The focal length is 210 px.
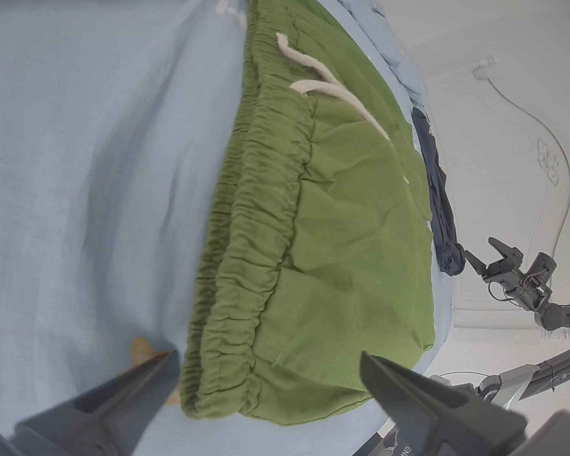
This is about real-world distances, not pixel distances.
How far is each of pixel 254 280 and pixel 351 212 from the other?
65mm

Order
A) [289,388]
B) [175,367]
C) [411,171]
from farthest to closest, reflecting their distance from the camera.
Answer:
[411,171] → [289,388] → [175,367]

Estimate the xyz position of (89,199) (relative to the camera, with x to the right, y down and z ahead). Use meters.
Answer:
(-0.069, -0.012, 0.057)

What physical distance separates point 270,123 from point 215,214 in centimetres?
5.1

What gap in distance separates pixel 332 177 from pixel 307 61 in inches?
3.52

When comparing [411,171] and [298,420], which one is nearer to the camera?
[298,420]

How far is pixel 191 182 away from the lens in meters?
0.09

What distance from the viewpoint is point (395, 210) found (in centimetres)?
14.2

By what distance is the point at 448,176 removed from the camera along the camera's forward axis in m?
0.90

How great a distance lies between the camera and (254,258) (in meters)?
0.08

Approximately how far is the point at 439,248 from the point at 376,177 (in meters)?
0.51

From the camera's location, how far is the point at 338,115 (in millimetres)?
121

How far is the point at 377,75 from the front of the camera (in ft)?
0.99

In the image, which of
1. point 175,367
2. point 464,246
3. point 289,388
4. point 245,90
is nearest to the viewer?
point 175,367

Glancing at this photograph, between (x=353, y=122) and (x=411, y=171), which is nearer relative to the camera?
(x=353, y=122)

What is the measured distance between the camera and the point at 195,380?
0.204 ft

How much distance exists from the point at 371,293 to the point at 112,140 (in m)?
0.16

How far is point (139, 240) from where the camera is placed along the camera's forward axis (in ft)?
0.23

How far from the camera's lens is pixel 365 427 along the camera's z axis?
160 millimetres

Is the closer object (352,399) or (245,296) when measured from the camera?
(245,296)

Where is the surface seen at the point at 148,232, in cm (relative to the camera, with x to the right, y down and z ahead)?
(-5.3, 0.1, 7.2)

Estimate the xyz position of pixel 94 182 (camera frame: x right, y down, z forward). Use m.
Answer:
(-0.069, -0.019, 0.059)

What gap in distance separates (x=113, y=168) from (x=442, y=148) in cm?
130.7
